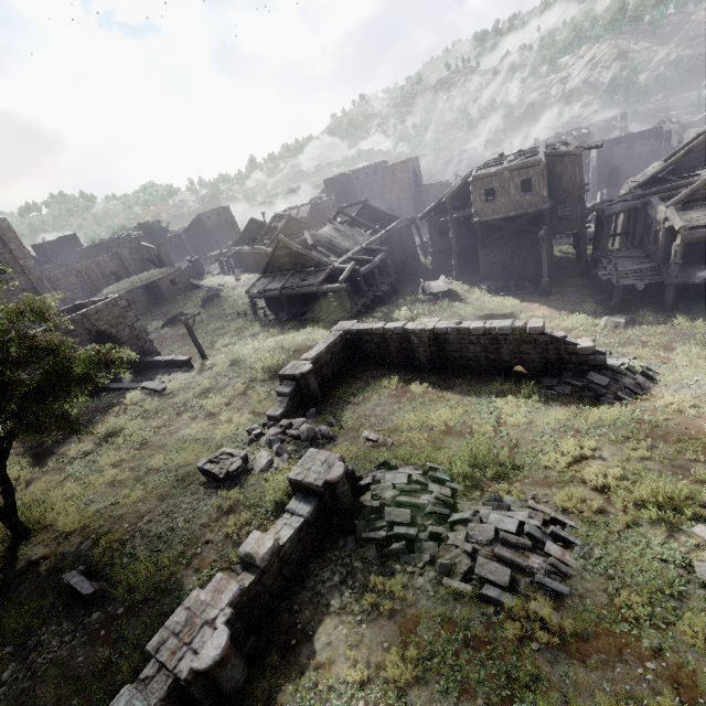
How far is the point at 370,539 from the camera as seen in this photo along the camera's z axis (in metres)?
9.78

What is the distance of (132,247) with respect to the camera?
57844 mm

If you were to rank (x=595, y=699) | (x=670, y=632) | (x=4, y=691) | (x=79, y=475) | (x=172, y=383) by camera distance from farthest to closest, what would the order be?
1. (x=172, y=383)
2. (x=79, y=475)
3. (x=4, y=691)
4. (x=670, y=632)
5. (x=595, y=699)

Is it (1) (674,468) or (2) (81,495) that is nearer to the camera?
(1) (674,468)

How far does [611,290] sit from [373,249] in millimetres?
17974

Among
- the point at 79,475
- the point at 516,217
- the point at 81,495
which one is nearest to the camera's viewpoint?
the point at 81,495

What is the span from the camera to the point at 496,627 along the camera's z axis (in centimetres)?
708

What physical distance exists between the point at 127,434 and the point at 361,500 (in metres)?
13.3

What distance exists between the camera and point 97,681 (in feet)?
26.2

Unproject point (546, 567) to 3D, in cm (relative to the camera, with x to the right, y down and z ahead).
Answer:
(431, 477, 785)

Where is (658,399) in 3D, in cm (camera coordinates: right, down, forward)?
(1107, 170, 1281)

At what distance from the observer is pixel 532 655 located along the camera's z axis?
21.3 feet

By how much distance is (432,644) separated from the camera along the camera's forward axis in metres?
7.12

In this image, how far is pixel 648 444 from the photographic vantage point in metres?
11.0

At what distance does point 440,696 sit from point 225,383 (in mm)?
17470

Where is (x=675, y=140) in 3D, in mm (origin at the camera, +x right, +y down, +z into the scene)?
(42218, -27785, 46188)

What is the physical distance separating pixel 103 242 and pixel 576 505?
79.6m

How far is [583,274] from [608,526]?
24.5m

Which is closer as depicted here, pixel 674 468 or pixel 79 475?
pixel 674 468

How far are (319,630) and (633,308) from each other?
23.2 m

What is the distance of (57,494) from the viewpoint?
46.4ft

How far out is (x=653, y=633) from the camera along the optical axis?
6.30 m

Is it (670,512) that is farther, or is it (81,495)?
(81,495)
